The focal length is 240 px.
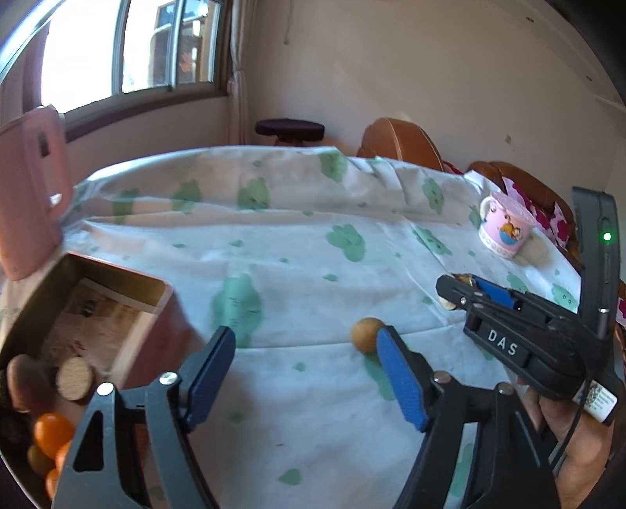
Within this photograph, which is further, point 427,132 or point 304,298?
point 427,132

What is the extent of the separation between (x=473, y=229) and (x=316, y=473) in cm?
43.1

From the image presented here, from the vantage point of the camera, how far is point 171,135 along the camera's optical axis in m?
1.225

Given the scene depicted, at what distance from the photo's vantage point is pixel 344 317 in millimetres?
190

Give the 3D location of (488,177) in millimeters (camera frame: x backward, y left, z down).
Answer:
(-1690, -1759, -876)

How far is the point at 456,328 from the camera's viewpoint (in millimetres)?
189

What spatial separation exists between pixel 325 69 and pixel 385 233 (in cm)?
226.7

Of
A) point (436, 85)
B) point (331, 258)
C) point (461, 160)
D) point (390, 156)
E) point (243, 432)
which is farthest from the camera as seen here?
point (461, 160)

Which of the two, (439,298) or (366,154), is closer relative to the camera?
(439,298)

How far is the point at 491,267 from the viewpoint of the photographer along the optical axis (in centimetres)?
27.4

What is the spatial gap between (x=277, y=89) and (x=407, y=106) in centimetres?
126.6

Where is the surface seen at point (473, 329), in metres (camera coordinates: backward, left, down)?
(-0.104, -0.091, 0.033)

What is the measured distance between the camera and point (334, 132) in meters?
2.069

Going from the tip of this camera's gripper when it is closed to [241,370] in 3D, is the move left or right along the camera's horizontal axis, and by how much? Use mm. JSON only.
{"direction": "left", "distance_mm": 43}

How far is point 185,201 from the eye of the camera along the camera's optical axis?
268 millimetres

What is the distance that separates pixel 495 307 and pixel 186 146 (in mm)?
1883

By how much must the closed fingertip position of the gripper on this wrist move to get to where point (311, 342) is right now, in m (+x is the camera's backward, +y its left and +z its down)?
(-0.040, -0.004, 0.020)

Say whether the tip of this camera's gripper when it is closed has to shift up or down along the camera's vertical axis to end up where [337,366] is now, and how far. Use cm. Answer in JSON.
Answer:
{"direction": "down", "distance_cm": 3.5}

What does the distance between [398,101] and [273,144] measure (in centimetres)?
128.4

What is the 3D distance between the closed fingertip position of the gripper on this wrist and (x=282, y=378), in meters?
0.045

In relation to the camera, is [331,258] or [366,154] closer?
[331,258]

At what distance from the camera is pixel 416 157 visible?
3.417 feet

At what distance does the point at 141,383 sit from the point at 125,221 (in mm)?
237

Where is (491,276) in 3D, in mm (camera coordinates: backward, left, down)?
(-258, -256, 11)

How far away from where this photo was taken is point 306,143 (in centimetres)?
195.7

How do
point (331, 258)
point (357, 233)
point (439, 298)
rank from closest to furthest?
point (439, 298) → point (331, 258) → point (357, 233)

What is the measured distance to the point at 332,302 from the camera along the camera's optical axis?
0.656 ft
